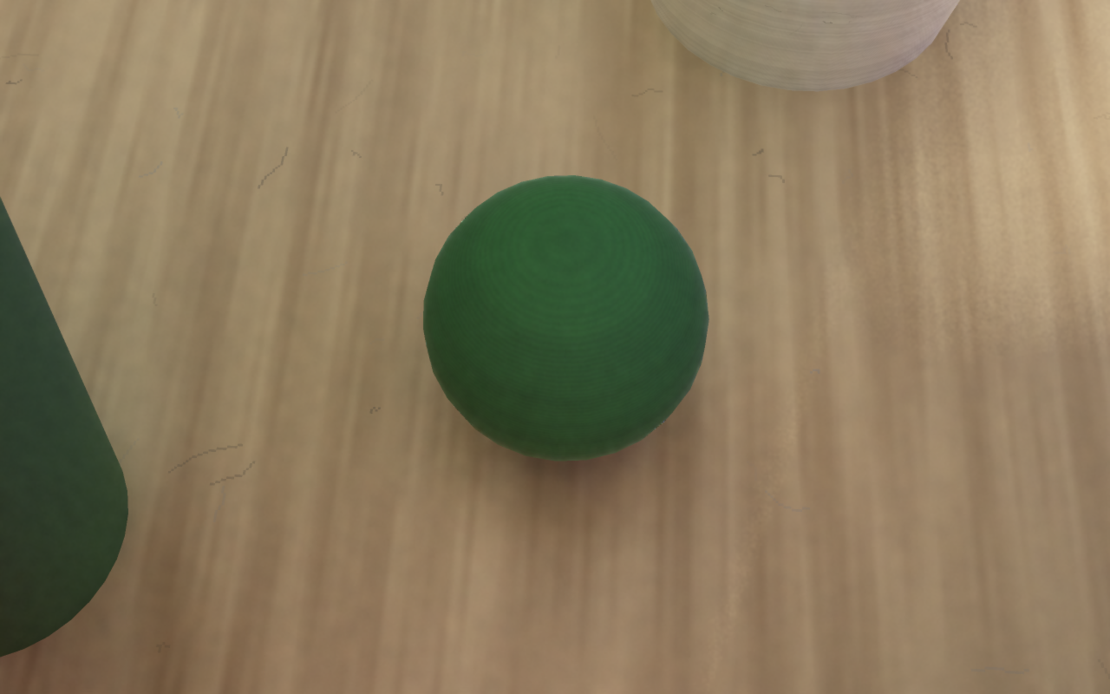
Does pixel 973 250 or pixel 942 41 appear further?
pixel 942 41

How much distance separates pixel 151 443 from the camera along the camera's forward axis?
24.2 cm

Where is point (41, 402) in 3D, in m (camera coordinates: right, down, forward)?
(-0.069, 0.008, 0.183)

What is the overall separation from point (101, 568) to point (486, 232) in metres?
0.086

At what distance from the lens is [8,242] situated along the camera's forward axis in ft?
0.550

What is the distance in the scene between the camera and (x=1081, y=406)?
245 mm

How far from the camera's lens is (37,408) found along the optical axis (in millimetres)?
182

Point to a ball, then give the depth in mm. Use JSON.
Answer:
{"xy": [565, 317], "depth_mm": 203}

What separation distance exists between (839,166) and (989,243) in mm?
33

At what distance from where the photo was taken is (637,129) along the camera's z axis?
0.902 feet

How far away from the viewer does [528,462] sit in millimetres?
240

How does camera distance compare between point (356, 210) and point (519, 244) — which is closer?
point (519, 244)

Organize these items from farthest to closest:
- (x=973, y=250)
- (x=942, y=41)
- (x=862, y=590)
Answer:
(x=942, y=41), (x=973, y=250), (x=862, y=590)

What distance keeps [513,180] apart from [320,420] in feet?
0.206

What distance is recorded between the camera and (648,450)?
241mm

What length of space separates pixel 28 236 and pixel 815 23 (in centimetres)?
15.7

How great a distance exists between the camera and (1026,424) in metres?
0.243

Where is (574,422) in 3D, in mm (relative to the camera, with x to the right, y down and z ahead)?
(3, 12, 210)
